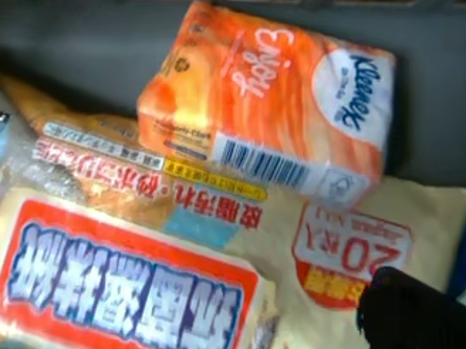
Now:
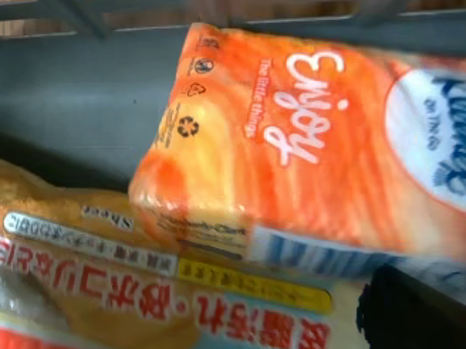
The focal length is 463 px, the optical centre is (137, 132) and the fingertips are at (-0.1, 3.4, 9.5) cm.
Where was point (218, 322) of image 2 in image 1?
[188, 202]
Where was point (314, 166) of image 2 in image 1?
[261, 99]
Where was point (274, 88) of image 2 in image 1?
[244, 48]
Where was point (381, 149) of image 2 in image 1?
[305, 94]
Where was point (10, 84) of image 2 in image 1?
[44, 33]
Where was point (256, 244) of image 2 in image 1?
[216, 146]
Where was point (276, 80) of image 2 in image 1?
[246, 43]
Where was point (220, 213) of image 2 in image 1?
[195, 121]
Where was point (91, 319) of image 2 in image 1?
[102, 197]
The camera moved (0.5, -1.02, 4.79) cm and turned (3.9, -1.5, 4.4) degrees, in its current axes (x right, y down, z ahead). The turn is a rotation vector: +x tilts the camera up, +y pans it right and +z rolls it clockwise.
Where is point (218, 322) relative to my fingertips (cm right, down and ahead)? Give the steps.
In image 1: (188, 202)
Lens distortion: small
With the camera's turn undone = (188, 202) rotated by (-3.9, 1.5, -4.4) degrees = (208, 230)
Parallax in y = 230 - 322 = -92 px
Pixels from centre = 230 - 132 = 98 px
Depth = (focal length × move down - pixels from centre × move ahead) / parallax = (463 × (-1.02) - 98 × 4.79) / (-92) = (-472.26 - 469.42) / (-92) = -941.68 / (-92) = 10.2 cm
Right of the camera = (x - centre x) × depth / focal length = (218 - 137) × 10.2 / 463 = 1.8 cm
Down from the camera = (y - centre y) × depth / focal length = (322 - 132) × 10.2 / 463 = 4.2 cm
From the fingertips = (right, down, depth) - fingertips = (1.8, 4.2, 10.2) - (-0.1, 3.4, 9.5) = (1.9, 0.8, 0.7) cm
Between the fingers? maybe
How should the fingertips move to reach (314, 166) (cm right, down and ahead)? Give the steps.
In image 1: (261, 99)
Lens distortion: small
With the camera's turn undone = (261, 99) rotated by (-3.9, 1.5, -4.4) degrees = (272, 121)
Parallax in y = 121 - 166 = -45 px
Pixels from centre = 121 - 132 = -11 px
Depth = (focal length × move down - pixels from centre × move ahead) / parallax = (463 × (-1.02) - (-11) × 4.79) / (-45) = (-472.26 - (-52.69)) / (-45) = -419.57 / (-45) = 9.3 cm
Right of the camera = (x - centre x) × depth / focal length = (314 - 137) × 9.3 / 463 = 3.6 cm
Down from the camera = (y - centre y) × depth / focal length = (166 - 132) × 9.3 / 463 = 0.7 cm
From the fingertips = (right, down, depth) - fingertips = (3.6, 0.7, 9.3) - (-0.1, 3.4, 9.5) = (3.7, -2.7, -0.2) cm
Between the fingers? no
